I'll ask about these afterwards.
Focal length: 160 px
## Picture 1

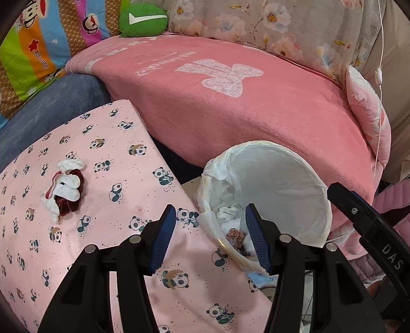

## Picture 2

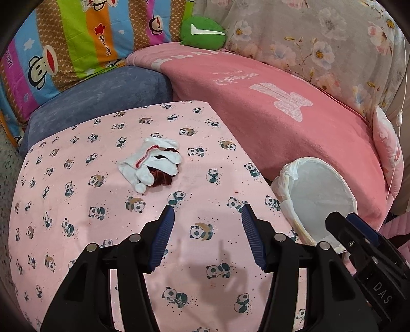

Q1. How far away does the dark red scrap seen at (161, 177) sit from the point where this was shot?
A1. Around 245 mm

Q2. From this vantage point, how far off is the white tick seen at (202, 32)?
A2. Around 816 mm

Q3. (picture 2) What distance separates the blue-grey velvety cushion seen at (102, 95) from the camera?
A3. Around 476 mm

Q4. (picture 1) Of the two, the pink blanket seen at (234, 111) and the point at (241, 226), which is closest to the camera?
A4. The pink blanket seen at (234, 111)

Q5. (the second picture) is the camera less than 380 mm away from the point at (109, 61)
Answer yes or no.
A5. No

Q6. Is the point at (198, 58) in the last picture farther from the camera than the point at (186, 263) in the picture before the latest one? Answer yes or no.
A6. Yes

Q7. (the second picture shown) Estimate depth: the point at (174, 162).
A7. Around 256 mm

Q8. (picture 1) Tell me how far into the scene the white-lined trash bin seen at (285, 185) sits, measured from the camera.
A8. Around 349 mm

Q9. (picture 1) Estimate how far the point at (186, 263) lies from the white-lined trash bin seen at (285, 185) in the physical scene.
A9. Around 280 mm

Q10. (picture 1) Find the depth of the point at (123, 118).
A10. Around 335 mm

